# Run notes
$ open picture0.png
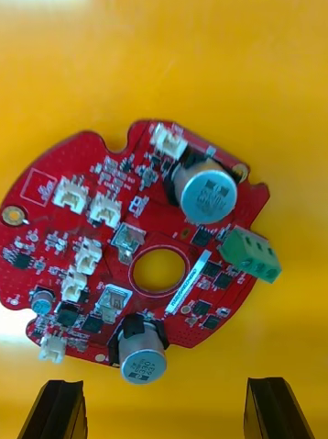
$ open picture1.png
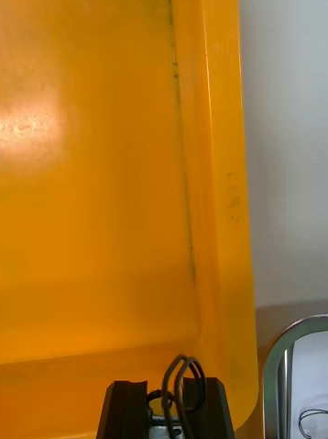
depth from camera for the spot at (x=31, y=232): about 0.226 m
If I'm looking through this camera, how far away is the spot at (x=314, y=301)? about 0.252 m
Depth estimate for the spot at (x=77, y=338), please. about 0.245 m
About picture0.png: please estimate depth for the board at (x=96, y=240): about 0.113 m
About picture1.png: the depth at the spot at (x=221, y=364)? about 0.188 m
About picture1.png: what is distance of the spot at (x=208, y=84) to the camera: about 0.149 m
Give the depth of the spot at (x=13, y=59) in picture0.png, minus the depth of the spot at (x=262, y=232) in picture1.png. -0.133 m
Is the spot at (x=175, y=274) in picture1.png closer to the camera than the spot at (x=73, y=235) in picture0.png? nope
